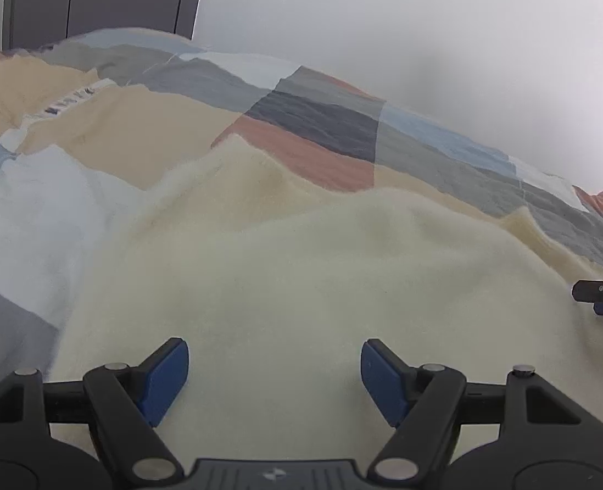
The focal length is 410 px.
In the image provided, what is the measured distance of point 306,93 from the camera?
65.9 centimetres

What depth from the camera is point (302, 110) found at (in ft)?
1.96

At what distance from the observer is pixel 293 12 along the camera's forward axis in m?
1.11

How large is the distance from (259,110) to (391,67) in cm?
74.9

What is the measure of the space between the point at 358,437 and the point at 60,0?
172.4 centimetres

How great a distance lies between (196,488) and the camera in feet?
0.18

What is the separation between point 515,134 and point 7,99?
4.137ft

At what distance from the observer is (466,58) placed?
1.06 metres

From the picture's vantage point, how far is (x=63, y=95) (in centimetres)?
42.6

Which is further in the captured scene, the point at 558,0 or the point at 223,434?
the point at 558,0

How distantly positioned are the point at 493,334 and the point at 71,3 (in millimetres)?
1670

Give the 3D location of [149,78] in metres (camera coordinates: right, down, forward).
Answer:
(-0.209, -0.235, 0.527)

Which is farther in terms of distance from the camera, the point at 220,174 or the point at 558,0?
the point at 558,0

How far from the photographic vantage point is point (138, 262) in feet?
0.69

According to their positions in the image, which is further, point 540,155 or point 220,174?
point 540,155

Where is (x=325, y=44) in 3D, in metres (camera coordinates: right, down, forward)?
(0.077, -0.593, 1.144)

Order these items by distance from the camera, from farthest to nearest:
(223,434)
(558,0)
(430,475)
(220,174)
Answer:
(558,0) → (220,174) → (223,434) → (430,475)

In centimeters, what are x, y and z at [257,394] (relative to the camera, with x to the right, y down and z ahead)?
(-1.9, 6.4, 17.2)

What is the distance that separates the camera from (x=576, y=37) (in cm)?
92.0

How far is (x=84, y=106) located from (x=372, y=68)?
94.5 centimetres

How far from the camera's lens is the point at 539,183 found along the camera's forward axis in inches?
23.98

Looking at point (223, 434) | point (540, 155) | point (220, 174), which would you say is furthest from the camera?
point (540, 155)

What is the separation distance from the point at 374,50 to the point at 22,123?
3.345 ft
